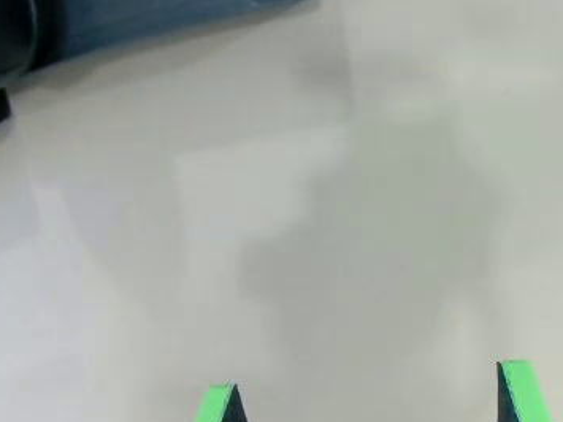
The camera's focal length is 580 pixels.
### distance from camera to the point at 557,199, in metres?
0.327 m, roughly.

### Checking: how far is the point at 210,364 from my camera right now, in metres?
Looks like 0.372 m.

### Can you tell how far the point at 509,216 is from the camera, in metres?
The depth is 0.333 m.

### Let me check the distance from the point at 557,199 to the point at 170,343. (Unit: metres)
Roughly 0.267 m.

### What's the camera depth reading for the point at 170,343, in metres?
Estimated at 0.374 m.

